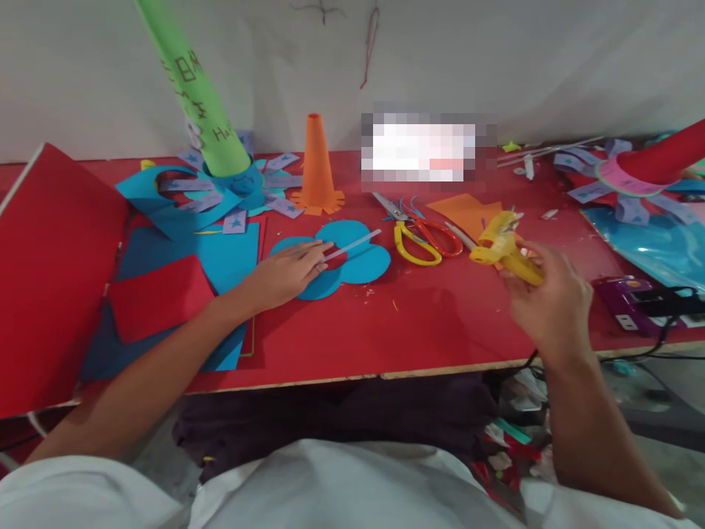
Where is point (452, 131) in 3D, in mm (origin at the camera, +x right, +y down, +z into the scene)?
(235, -418, 590)

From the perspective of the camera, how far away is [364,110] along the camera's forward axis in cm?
41.9

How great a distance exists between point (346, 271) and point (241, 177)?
277 mm

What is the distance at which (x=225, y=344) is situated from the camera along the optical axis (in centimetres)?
27.9

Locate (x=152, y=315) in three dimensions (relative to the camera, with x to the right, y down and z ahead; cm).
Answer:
(-28.5, 9.6, 30.2)

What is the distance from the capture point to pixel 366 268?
1.161 feet

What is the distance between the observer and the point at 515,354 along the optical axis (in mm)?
352

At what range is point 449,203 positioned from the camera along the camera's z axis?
467 mm

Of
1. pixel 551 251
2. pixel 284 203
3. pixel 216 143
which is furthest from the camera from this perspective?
pixel 284 203

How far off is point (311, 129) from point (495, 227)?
0.271m

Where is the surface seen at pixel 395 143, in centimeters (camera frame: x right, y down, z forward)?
(10.6, -40.8, 61.8)

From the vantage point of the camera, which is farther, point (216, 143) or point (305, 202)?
point (305, 202)

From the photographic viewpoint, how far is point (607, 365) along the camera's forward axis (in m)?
1.158

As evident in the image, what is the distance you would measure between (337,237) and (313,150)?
16.2 centimetres

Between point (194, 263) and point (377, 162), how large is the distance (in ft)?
1.811

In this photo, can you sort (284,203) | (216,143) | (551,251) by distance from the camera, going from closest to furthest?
(551,251), (216,143), (284,203)

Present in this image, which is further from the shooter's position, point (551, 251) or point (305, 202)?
point (305, 202)

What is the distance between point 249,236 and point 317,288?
16.9 cm

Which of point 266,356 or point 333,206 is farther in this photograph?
point 333,206

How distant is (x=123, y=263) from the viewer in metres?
0.339

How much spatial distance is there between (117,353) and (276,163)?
49.3 centimetres

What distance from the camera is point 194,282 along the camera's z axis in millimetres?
333

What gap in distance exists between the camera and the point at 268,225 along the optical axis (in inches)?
15.69
